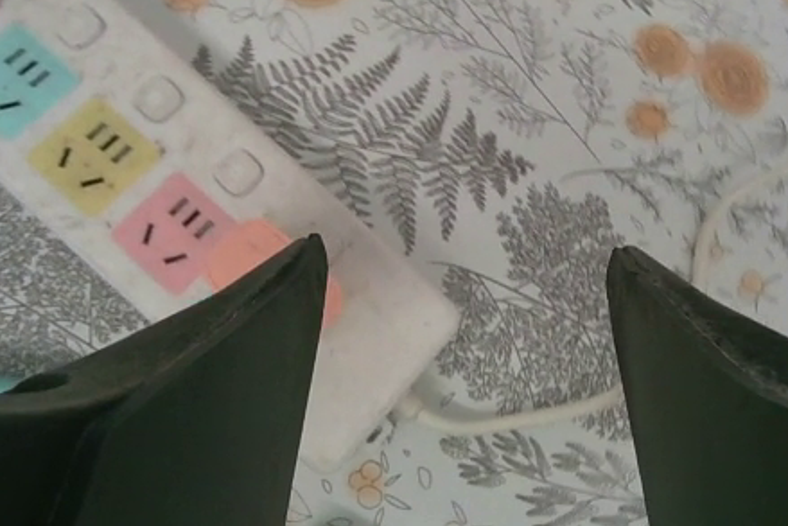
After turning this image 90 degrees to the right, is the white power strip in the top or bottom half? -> Top.
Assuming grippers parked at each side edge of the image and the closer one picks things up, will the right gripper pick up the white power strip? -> No.
